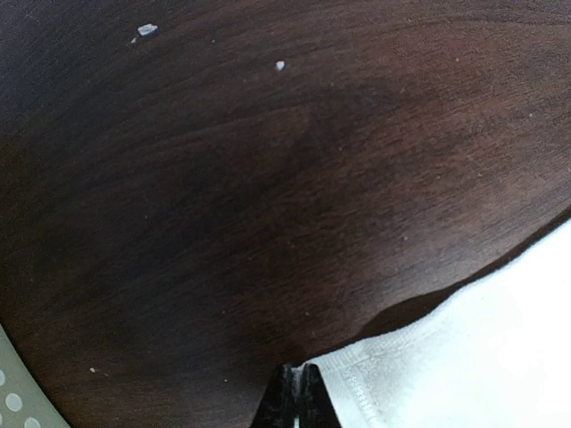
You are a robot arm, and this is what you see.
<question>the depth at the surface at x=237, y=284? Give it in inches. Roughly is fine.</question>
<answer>4 in</answer>
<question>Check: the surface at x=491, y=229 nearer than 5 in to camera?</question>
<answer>yes</answer>
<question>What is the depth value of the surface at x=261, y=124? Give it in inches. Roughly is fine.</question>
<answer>4 in</answer>
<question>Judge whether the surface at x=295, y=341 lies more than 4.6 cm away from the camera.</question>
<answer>yes</answer>
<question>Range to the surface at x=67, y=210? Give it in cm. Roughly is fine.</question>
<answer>10 cm</answer>
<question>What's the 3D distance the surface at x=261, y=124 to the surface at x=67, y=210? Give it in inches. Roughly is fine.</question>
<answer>3 in</answer>
